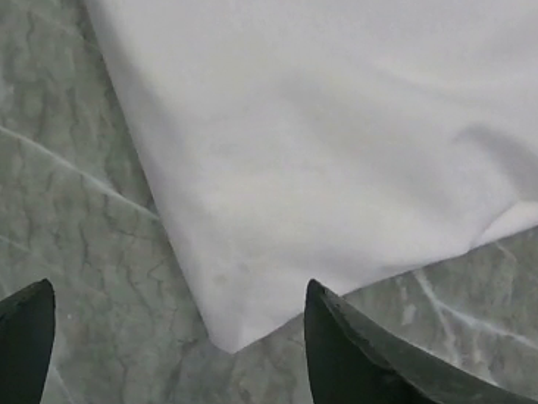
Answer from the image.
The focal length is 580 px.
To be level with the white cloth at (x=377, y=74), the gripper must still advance 7.7 centimetres.
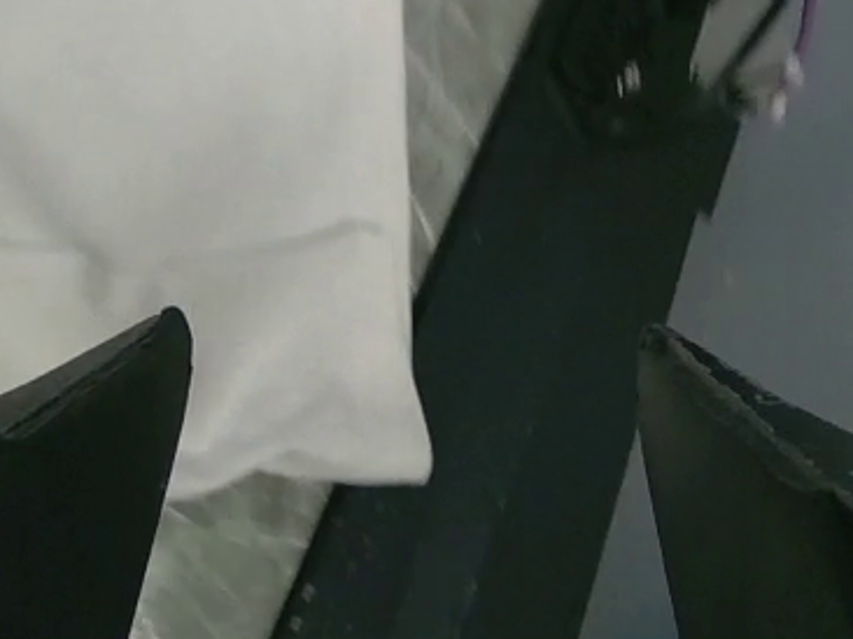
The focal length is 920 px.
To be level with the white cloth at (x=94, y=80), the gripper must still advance 17.1 centimetres.
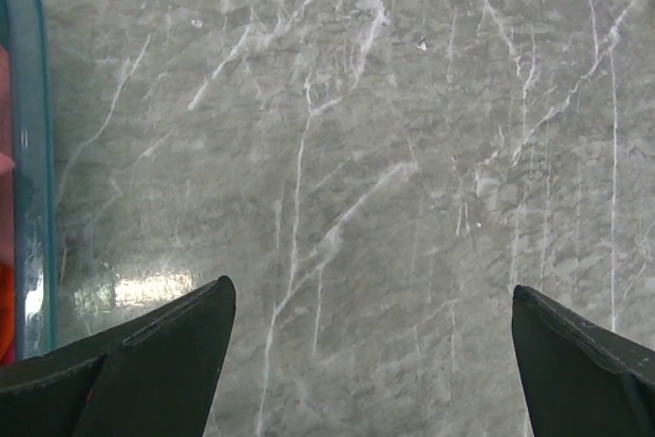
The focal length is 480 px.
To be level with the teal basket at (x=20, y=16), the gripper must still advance 14.0 centimetres.
